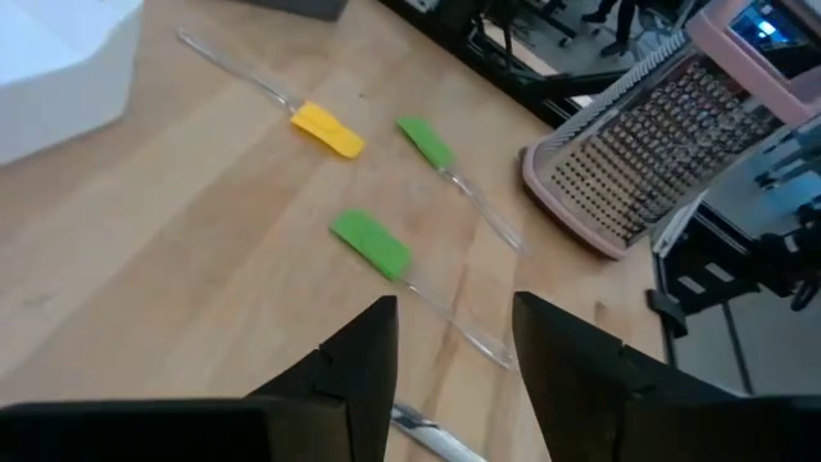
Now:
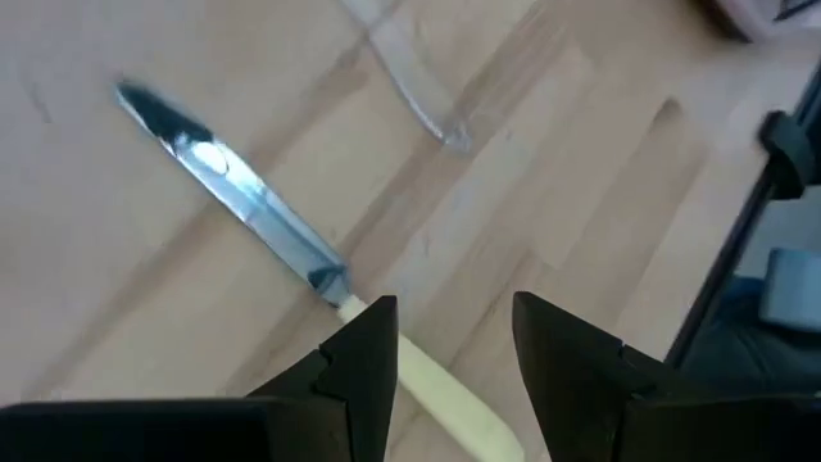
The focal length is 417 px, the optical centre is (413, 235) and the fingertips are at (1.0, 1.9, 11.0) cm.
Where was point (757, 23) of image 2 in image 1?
[615, 253]
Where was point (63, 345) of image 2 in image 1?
out of view
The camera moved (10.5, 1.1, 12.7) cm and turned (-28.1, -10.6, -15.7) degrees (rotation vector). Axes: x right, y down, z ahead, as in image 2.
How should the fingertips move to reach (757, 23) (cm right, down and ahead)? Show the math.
Match in image 1: (615, 253)
Lens distortion: small
With the camera's turn undone = (615, 253) rotated by (28.1, 10.6, 15.7) degrees = (757, 108)
Disparity in y = 108 - 23 = 85 px
Pixels from centre = 108 - 235 = -127 px
Depth = (focal length * move down - pixels from centre * move ahead) / disparity = (417 * 1.1 - (-127) * 12.7) / 85 = (458.7 - (-1612.9)) / 85 = 2071.6 / 85 = 24.4 cm
Right of the camera: about 20.4 cm
Down from the camera: about -12.5 cm
From the fingertips = (right, down, depth) - fingertips = (20.4, -12.5, 24.4) - (1.0, 1.9, 11.0) = (19.4, -14.4, 13.4) cm
Would closing now pinch that exact spot? no
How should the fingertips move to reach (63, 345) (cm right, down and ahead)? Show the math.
Match in image 1: out of view, so can't triangulate
Depth: about 13.1 cm
Right of the camera: about -11.2 cm
Down from the camera: about 3.5 cm
From the fingertips = (right, down, depth) - fingertips = (-11.2, 3.5, 13.1) - (1.0, 1.9, 11.0) = (-12.2, 1.6, 2.1) cm
Would closing now pinch that exact spot? no
